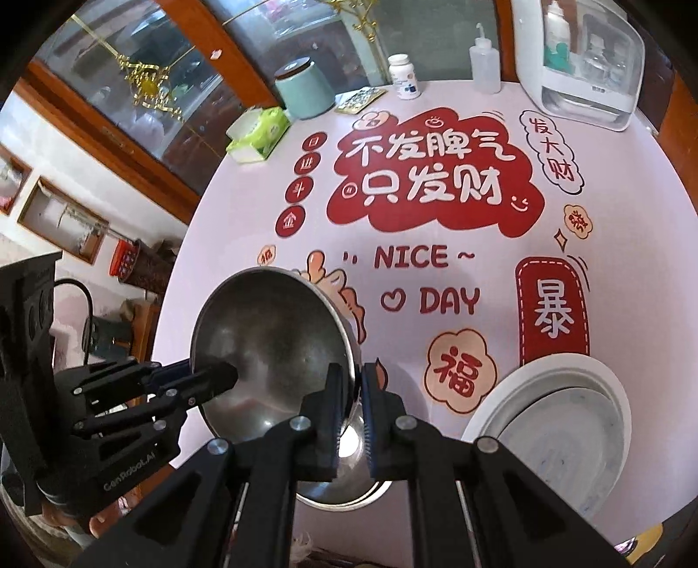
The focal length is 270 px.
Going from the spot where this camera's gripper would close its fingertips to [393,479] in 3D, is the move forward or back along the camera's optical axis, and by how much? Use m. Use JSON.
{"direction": "back", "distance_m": 0.062}

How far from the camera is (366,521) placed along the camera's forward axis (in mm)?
237

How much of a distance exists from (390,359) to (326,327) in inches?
6.27

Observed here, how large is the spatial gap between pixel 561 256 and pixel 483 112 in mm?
316

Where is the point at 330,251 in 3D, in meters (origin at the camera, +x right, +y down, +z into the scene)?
(-0.028, -0.068, 0.367)

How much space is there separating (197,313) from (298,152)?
0.369 m

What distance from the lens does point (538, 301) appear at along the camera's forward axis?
9.94 inches

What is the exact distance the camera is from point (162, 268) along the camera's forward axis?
1194 millimetres

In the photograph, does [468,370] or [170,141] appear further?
[170,141]

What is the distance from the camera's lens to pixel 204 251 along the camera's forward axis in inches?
18.74

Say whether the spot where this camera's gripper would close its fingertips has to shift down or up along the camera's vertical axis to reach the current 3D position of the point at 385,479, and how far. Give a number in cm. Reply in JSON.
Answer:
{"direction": "down", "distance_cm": 1.7}

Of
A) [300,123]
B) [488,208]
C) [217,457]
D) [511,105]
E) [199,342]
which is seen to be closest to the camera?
[217,457]

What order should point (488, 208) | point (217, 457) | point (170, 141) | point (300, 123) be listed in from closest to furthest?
1. point (217, 457)
2. point (488, 208)
3. point (300, 123)
4. point (170, 141)

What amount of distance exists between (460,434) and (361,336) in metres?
0.161

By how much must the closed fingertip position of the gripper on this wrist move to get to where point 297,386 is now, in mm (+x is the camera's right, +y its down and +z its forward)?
(-35, 18, 34)

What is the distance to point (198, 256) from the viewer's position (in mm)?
479

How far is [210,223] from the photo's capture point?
50.1 cm

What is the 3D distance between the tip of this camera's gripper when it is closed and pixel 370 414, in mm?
42

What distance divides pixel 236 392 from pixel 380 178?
0.356 metres

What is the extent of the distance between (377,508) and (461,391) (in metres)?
0.169

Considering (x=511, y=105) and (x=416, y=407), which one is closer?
(x=416, y=407)

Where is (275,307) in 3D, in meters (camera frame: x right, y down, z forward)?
(-0.047, 0.004, 0.162)

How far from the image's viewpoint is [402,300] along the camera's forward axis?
31.0 cm

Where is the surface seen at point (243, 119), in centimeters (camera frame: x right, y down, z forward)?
(-23.8, -40.5, 45.9)

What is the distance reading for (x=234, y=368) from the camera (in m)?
0.158

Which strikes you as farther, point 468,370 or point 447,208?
point 447,208

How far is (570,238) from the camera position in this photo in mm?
254
